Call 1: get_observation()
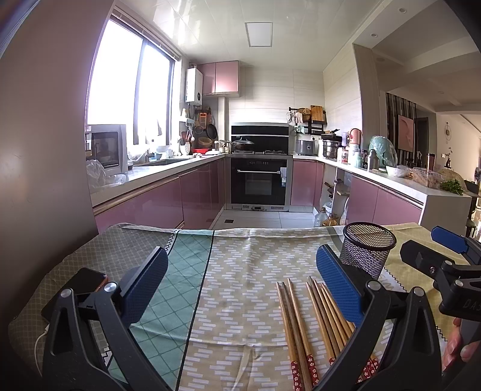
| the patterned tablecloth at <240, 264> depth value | 0.32 m. |
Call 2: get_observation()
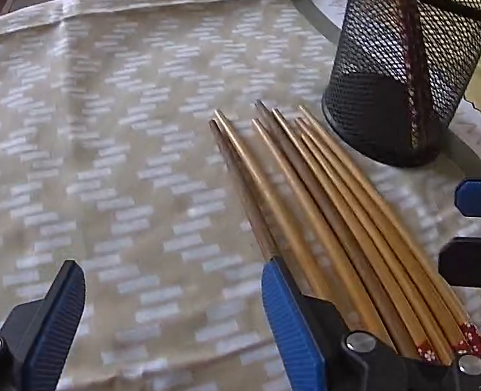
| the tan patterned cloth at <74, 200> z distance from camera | 0.17 m. |
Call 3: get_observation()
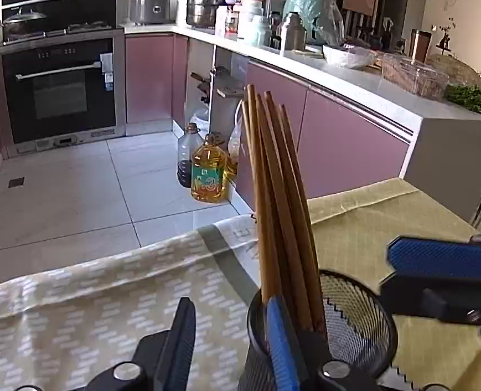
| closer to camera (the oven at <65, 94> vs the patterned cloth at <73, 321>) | The patterned cloth. |
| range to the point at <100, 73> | 2.01 m. |
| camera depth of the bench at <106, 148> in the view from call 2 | 0.19 m. |
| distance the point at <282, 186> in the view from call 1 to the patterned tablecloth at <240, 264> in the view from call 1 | 2.23 m. |
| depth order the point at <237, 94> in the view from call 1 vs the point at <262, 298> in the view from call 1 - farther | The point at <237, 94> in the view from call 1. |
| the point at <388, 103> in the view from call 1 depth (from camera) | 2.37 m. |
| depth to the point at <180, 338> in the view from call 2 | 0.14 m. |
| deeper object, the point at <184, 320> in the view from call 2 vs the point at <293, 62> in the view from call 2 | The point at <293, 62> in the view from call 2. |
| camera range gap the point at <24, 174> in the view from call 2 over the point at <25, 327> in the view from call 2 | 0.09 m. |
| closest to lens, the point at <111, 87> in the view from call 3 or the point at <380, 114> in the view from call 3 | The point at <380, 114> in the view from call 3. |
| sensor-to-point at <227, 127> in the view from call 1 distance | 2.83 m. |
